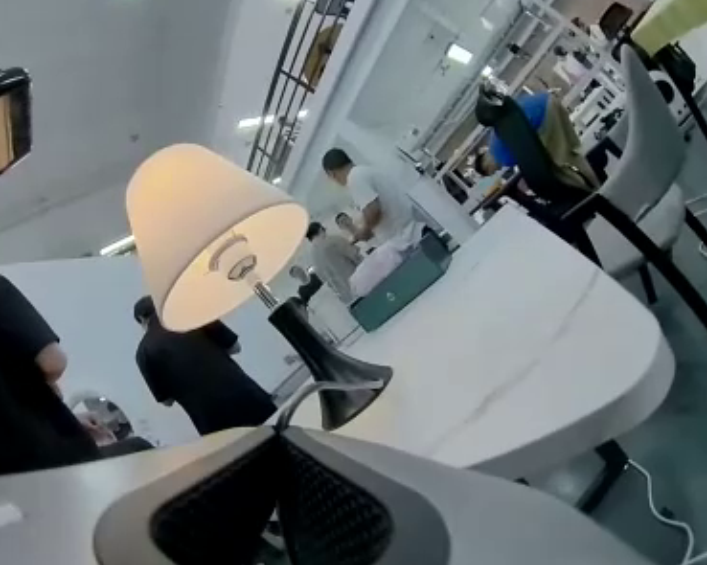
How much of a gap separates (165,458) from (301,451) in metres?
0.043

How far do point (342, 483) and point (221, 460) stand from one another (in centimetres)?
3.6

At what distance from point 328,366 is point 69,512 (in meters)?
0.282

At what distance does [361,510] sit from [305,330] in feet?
0.845

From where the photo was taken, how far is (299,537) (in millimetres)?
83

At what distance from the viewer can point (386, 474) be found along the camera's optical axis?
7.2 cm

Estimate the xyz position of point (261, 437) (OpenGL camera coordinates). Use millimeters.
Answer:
(-30, -54, -89)

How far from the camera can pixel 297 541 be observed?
83 mm

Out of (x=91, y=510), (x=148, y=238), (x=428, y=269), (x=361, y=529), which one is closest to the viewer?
(x=91, y=510)

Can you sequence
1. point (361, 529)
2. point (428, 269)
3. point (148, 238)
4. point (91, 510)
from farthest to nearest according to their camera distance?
point (428, 269)
point (148, 238)
point (361, 529)
point (91, 510)

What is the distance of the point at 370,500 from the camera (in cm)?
6.5

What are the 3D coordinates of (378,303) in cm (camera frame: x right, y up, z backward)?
(5.9, -4.9, -68.0)

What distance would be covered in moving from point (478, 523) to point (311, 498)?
0.178ft

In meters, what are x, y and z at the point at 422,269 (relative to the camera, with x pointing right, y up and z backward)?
(0.150, 0.029, -0.636)

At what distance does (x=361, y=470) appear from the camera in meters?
0.075

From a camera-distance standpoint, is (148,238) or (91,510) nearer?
(91,510)

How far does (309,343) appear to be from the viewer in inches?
12.38

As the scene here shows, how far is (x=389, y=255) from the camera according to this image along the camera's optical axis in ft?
2.185

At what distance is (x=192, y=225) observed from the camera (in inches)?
9.77

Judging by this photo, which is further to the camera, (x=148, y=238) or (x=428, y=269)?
(x=428, y=269)

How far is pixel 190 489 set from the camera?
0.186 feet

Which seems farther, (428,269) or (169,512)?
(428,269)

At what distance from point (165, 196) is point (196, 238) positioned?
0.073m
